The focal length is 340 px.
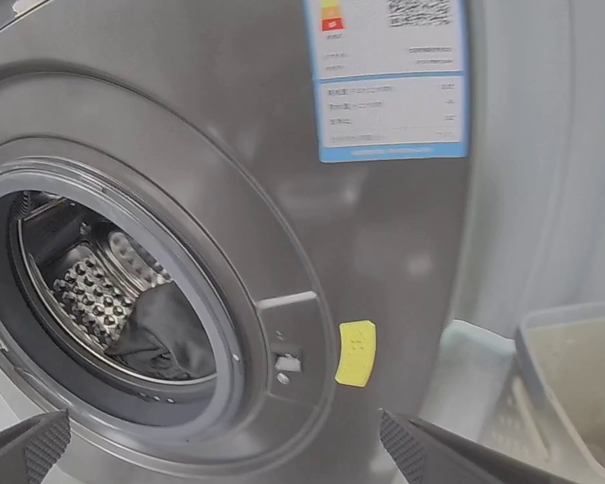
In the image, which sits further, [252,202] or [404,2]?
[252,202]

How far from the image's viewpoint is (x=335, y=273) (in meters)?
0.174

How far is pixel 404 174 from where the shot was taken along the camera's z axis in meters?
0.146

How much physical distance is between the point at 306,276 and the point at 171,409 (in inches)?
11.14

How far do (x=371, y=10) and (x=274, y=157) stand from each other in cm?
7.3

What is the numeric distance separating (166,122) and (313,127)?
7.1 centimetres

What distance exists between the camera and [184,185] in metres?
0.166

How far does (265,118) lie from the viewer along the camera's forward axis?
0.141 metres

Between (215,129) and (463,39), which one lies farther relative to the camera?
(215,129)

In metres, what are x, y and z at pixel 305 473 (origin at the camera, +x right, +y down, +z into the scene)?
(0.012, 0.211, 0.273)

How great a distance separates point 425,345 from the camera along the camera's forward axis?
18.7 centimetres

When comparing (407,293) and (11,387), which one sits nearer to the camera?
(407,293)

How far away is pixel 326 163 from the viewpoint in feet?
0.484

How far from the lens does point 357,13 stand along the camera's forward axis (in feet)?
0.385

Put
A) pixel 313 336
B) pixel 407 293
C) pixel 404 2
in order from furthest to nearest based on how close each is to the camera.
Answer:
pixel 313 336
pixel 407 293
pixel 404 2

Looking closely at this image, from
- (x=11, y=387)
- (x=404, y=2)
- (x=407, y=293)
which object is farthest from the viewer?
(x=11, y=387)

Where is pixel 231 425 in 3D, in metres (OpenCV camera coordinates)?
(-0.055, 0.158, 0.262)

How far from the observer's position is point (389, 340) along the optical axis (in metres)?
0.188

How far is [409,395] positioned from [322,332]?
0.074 m

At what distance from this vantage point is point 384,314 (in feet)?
0.594

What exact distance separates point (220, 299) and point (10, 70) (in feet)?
0.639

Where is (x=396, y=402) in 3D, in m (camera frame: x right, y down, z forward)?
(0.065, 0.104, 0.210)

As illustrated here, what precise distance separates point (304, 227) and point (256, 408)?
16.1 centimetres
